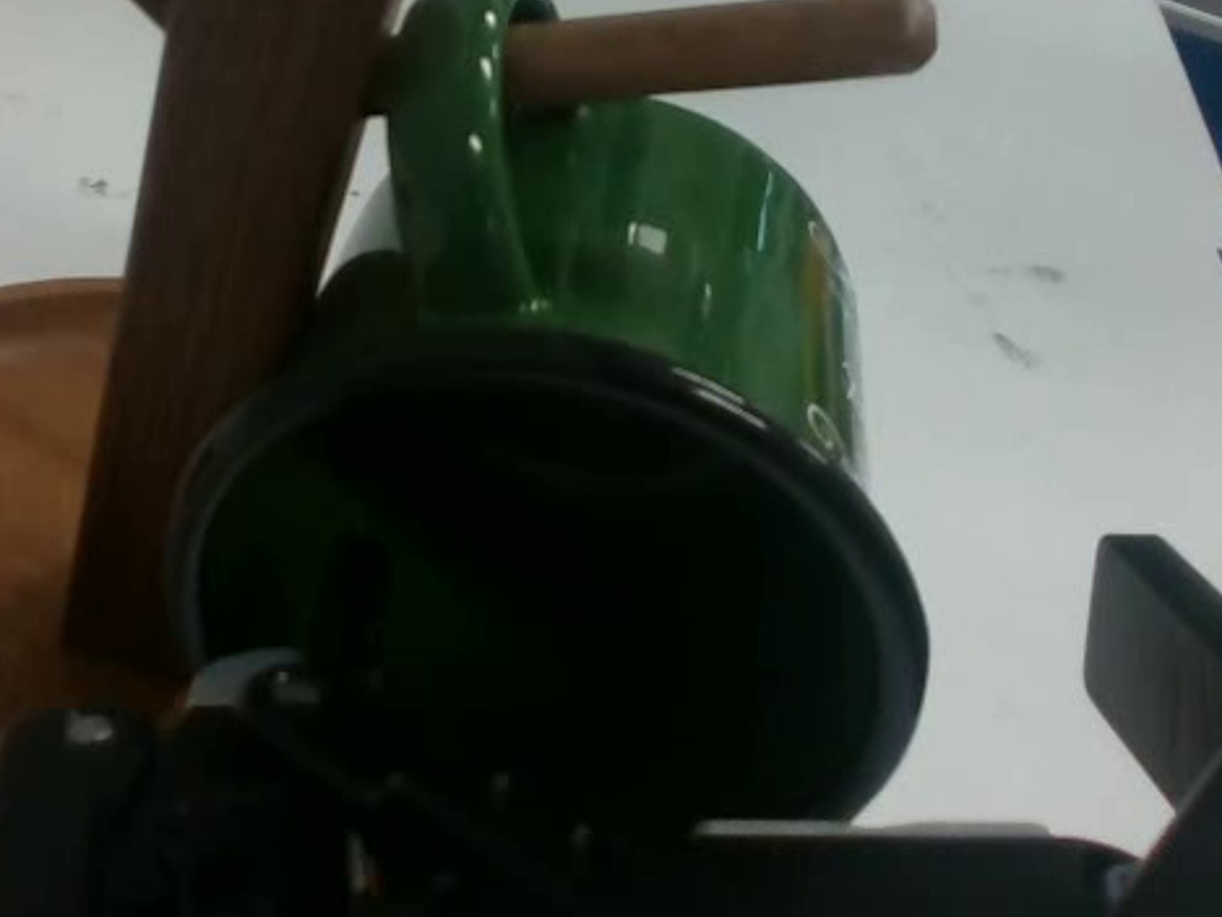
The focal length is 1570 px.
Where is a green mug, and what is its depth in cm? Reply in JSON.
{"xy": [678, 553], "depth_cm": 22.9}
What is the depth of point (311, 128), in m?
0.18
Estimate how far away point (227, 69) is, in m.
0.18
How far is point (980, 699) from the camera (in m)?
0.33
